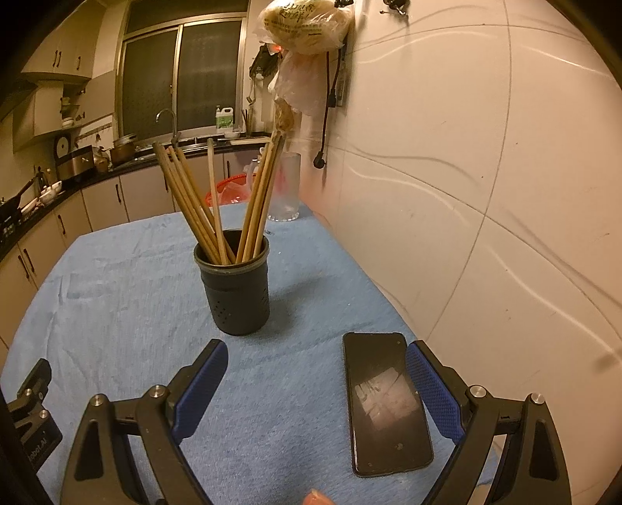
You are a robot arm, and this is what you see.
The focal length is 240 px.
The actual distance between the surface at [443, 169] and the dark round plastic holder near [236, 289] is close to 34cm.
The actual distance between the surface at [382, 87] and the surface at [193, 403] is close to 57cm.
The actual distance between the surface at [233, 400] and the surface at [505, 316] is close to 35cm.
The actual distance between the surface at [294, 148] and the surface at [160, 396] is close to 114cm.
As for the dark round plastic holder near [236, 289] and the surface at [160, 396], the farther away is the dark round plastic holder near [236, 289].
